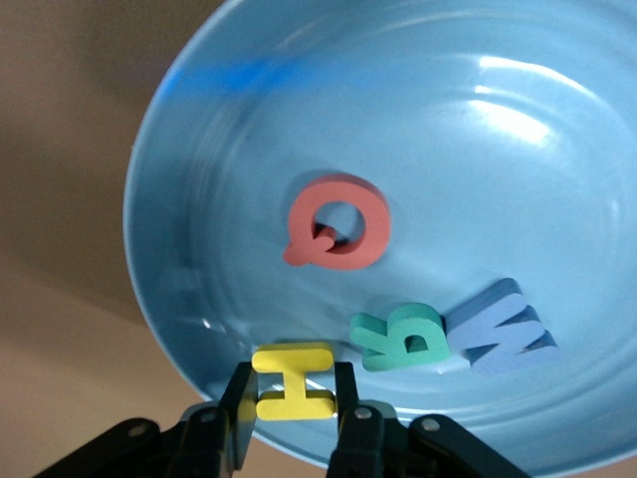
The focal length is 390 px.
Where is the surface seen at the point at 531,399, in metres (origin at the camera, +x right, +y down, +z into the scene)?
(0.084, 0.063, 0.151)

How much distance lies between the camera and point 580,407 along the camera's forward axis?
0.147 m

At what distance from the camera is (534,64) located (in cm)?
9.5

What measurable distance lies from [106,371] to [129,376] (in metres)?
0.012

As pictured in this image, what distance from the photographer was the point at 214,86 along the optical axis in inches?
3.82

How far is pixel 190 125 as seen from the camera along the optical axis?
10.2 centimetres

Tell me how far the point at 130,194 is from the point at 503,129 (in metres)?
0.105

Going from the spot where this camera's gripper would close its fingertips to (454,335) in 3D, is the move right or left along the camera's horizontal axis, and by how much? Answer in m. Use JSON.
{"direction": "right", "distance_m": 0.059}

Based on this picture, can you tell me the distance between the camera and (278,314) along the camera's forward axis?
14.4 centimetres

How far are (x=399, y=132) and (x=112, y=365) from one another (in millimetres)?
171

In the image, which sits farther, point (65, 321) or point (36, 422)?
point (36, 422)

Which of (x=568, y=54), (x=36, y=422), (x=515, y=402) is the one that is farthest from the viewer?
(x=36, y=422)

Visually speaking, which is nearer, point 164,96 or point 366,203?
point 164,96

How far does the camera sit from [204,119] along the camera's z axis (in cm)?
10.3

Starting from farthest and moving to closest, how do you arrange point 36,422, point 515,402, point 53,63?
1. point 36,422
2. point 515,402
3. point 53,63

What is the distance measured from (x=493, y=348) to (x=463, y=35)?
4.10 inches

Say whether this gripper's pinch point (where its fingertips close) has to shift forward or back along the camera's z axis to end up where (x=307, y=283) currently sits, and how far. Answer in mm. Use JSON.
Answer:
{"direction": "back", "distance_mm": 28}

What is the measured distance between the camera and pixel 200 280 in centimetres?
13.6

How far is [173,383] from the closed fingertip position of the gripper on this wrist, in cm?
6.6

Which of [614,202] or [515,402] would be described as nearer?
[614,202]

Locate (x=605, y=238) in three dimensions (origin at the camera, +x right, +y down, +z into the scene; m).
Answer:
(0.087, -0.001, 0.116)

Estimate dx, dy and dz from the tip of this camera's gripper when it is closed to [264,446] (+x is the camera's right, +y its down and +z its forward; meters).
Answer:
(-0.019, 0.050, 0.040)

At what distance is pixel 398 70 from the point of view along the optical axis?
99mm

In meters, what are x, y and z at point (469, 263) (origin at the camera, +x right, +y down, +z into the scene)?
(0.049, 0.007, 0.126)

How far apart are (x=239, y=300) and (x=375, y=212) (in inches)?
2.40

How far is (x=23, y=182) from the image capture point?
0.137m
